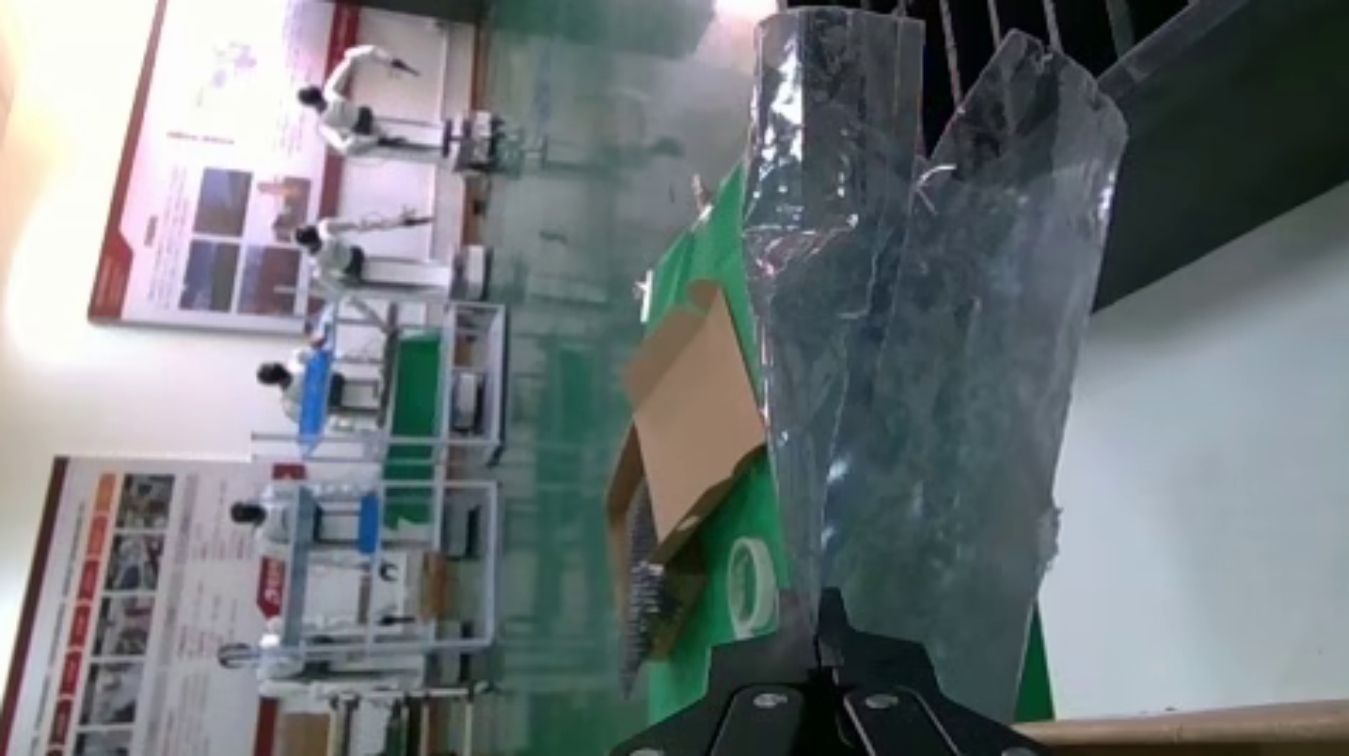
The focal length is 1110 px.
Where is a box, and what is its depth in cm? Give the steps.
Pixel: (698, 424)
Edges: (671, 569), (712, 284)
Size in the image = sqrt((712 - 671)**2 + (569 - 284)**2) = 288 px
True size ~ 31.7 cm
Distance = focal length * true size / size in the image = 1110 * 31.7 / 288 = 122.2 cm
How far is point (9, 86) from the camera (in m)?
7.306
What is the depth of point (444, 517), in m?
6.522
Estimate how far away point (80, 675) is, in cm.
645.5
